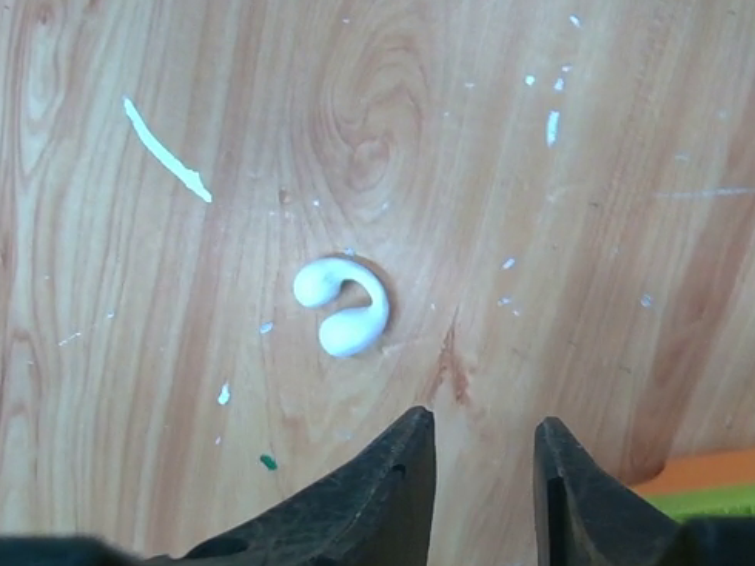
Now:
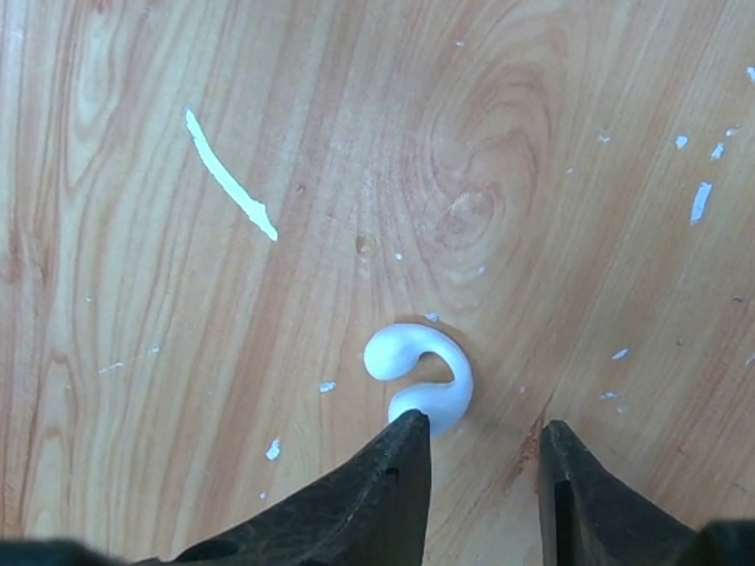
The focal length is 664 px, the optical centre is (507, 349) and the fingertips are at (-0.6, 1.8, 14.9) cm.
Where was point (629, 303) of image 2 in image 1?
[509, 218]
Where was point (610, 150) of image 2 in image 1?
[476, 93]
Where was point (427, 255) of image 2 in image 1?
[339, 198]
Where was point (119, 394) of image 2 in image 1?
[79, 362]
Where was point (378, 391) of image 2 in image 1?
[311, 323]
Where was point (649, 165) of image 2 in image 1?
[508, 102]
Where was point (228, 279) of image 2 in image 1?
[171, 242]
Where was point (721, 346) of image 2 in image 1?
[588, 245]
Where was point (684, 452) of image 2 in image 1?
[574, 343]
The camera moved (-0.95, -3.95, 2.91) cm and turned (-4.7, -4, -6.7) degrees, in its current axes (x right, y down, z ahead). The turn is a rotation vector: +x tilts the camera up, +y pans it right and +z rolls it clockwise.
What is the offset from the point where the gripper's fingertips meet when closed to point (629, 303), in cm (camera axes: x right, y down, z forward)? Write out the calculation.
In image 1: (509, 218)
Lens distortion: small
Without the rotation = (509, 218) rotated by (4.7, 4, 6.7) degrees = (575, 164)
Parallax in y = 164 − 303 = -139 px
Pixels from centre = 164 − 349 = -185 px
Depth = (focal length × move down − pixels from centre × move ahead) ÷ parallax = (664 × (-3.95) − (-185) × 2.91) ÷ (-139) = (-2622.8 − (-538.35)) ÷ (-139) = -2084.45 ÷ (-139) = 15.0 cm
Right of the camera = (x − centre x) × depth ÷ focal length = (629 − 507) × 15.0 ÷ 664 = 2.8 cm
Down from the camera = (y − centre y) × depth ÷ focal length = (303 − 349) × 15.0 ÷ 664 = -1.0 cm
From the fingertips = (right, down, depth) − fingertips = (2.8, -1.0, 15.0) − (-0.6, 1.8, 14.9) = (3.4, -2.8, 0.1) cm
If I closed now, would that point be between the fingertips? no
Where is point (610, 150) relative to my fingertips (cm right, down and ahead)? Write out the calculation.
In image 1: (476, 93)
Lens distortion: small
Without the rotation = (476, 93) rotated by (4.7, 4, 6.7) degrees = (556, 29)
Parallax in y = 29 − 150 = -121 px
Pixels from centre = 29 − 349 = -320 px
Depth = (focal length × move down − pixels from centre × move ahead) ÷ parallax = (664 × (-3.95) − (-320) × 2.91) ÷ (-121) = (-2622.8 − (-931.2)) ÷ (-121) = -1691.6 ÷ (-121) = 14.0 cm
Right of the camera = (x − centre x) × depth ÷ focal length = (610 − 507) × 14.0 ÷ 664 = 2.2 cm
Down from the camera = (y − centre y) × depth ÷ focal length = (150 − 349) × 14.0 ÷ 664 = -4.2 cm
From the fingertips = (right, down, depth) − fingertips = (2.2, -4.2, 14.0) − (-0.6, 1.8, 14.9) = (2.8, -6.0, -0.9) cm
If I closed now, would that point be between the fingertips? no
